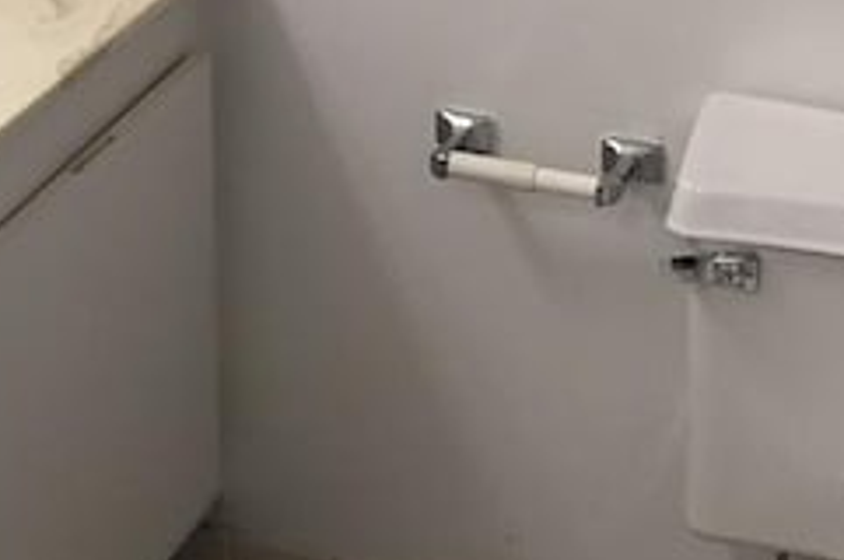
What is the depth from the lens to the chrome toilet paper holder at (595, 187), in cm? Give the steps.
Edges: (430, 144), (667, 178)
Actual span parallel to the image plane ≈ 21.2 cm
Span in pixels = sqrt((667 - 430)^2 + (178 - 144)^2) = 239 px
Focal length ≈ 2350 px
Depth = focal length * actual span / span in pixels = 2350 * 21.2 / 239 = 208.5 cm
